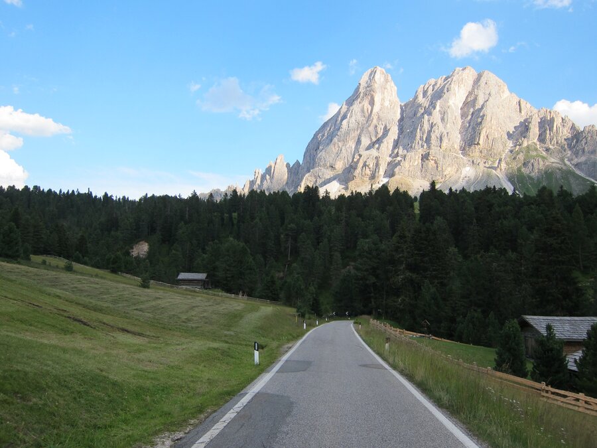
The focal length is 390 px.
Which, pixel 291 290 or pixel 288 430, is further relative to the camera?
pixel 291 290

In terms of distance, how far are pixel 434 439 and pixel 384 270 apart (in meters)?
68.4

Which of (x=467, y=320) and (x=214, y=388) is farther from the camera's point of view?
(x=467, y=320)

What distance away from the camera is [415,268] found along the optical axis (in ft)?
207

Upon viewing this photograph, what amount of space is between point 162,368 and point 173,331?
43.4ft

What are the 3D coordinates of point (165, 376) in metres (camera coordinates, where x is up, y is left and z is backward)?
(-4.29, 3.74, -11.02)

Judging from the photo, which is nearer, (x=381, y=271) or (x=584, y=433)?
(x=584, y=433)

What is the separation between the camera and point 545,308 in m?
51.8

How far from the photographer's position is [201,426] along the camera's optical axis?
6516 millimetres

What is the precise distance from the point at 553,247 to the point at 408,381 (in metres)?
51.8

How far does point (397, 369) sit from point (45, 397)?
1098cm

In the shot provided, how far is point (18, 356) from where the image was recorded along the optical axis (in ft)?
27.5

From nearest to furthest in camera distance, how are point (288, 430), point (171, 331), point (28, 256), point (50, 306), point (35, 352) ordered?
point (288, 430) → point (35, 352) → point (50, 306) → point (171, 331) → point (28, 256)

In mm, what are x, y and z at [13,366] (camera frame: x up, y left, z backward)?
(-2716, 5451, -7492)

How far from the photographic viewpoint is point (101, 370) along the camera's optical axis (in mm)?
9570

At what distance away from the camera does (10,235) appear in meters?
57.2

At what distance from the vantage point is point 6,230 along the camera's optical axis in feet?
188

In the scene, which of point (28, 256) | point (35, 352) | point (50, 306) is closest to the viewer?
point (35, 352)

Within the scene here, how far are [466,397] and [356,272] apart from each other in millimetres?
71779

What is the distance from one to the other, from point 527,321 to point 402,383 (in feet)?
113

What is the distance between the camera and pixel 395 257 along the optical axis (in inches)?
2576

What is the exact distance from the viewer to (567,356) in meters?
29.8

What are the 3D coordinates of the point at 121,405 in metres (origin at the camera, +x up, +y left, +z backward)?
(-3.60, 3.51, -7.75)
